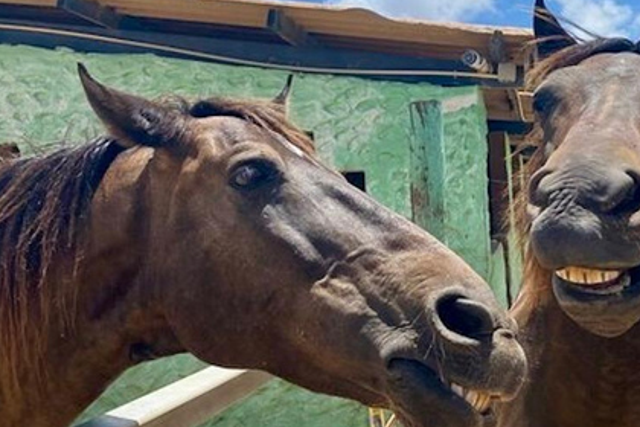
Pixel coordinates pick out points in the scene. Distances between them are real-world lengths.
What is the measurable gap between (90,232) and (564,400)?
1.39m

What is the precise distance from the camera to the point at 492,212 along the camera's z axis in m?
6.55

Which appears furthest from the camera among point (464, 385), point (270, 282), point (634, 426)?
point (634, 426)

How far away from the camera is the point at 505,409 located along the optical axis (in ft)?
8.44

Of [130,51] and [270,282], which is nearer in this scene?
[270,282]

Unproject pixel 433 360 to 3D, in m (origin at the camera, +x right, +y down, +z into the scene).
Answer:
(0.19, 0.25, 1.29)

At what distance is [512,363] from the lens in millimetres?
1244

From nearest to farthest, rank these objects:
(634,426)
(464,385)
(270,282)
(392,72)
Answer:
(464,385) < (270,282) < (634,426) < (392,72)

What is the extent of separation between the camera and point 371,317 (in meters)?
1.39

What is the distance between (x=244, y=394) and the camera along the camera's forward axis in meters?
2.12

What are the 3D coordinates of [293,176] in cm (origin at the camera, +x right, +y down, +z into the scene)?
(-5, -8, 159)

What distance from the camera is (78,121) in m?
5.51

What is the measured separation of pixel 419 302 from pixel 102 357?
0.74 meters

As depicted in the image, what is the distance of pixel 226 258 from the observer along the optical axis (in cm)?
155

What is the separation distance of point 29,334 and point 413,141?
3.03 metres

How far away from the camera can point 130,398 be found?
17.1 feet

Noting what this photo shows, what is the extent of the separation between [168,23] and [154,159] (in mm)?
4073

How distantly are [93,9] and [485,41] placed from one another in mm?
2528

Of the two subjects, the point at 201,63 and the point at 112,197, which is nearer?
the point at 112,197

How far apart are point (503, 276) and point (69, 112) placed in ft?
10.6

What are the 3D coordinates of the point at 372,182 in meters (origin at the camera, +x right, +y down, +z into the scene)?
(0.36, -0.21, 5.16)

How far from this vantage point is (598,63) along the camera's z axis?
2.30 m

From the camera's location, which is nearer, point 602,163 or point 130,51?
point 602,163
